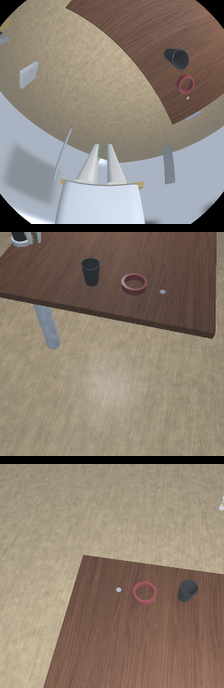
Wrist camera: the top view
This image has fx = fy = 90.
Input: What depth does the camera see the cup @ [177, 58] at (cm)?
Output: about 20.2 centimeters
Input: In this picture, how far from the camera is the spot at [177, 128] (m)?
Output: about 1.794 meters
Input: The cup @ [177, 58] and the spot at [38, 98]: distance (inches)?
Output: about 97.3 inches
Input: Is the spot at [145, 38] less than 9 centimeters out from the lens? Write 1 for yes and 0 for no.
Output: 0
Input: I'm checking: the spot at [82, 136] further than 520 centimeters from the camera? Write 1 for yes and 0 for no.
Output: 0
